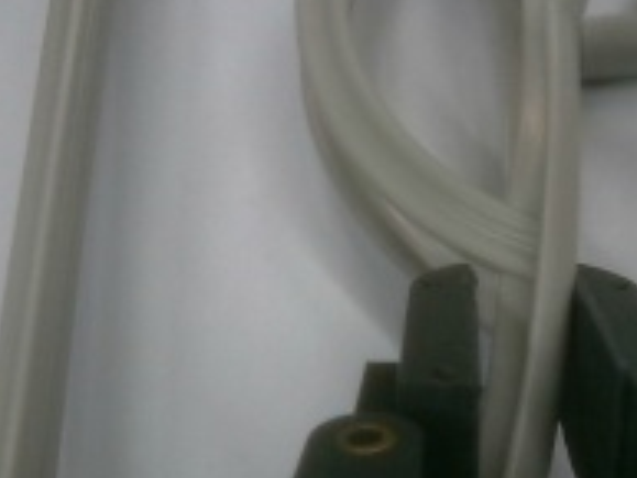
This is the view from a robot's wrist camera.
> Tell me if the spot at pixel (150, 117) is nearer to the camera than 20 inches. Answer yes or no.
Yes.
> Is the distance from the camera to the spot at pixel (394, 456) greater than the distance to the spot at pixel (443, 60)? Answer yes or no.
No.
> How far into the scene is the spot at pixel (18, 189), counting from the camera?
6.6 inches.
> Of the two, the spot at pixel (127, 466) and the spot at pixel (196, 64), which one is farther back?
The spot at pixel (196, 64).
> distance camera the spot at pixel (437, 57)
6.3 inches.
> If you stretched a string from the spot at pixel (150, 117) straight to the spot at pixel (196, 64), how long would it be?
0.6 inches.
